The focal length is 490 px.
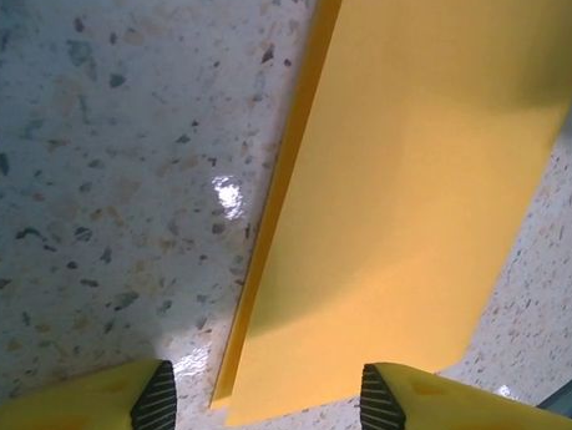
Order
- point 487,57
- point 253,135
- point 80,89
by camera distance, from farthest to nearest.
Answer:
point 487,57 > point 253,135 > point 80,89

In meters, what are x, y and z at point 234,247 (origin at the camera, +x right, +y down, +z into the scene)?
(-0.010, 0.006, 0.094)

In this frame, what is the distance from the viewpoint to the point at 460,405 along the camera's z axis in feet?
0.235

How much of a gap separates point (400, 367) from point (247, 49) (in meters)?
0.060

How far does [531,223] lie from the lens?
0.167 metres

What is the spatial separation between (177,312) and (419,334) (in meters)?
0.085

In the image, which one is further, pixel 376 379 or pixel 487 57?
pixel 487 57

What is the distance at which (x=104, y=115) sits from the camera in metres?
0.069

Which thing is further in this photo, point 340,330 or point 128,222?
point 340,330

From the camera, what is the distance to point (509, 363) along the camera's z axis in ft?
0.674

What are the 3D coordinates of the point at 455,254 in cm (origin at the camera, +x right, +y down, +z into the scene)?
(4.9, 1.1, 14.3)

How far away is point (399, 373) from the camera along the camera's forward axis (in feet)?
0.272

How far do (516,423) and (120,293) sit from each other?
2.50 inches

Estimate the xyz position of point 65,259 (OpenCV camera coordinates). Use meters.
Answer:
(-0.034, 0.007, 0.074)

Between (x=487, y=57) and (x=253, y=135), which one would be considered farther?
(x=487, y=57)

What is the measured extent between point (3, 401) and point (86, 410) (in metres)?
0.020

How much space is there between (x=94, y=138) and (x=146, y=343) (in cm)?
4.1

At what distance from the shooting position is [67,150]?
0.222 ft

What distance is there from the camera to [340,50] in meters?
0.090

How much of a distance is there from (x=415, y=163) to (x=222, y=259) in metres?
0.052

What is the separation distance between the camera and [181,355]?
0.316 ft

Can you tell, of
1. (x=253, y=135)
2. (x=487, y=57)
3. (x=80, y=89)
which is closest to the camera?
(x=80, y=89)

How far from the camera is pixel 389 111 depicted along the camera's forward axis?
103 mm
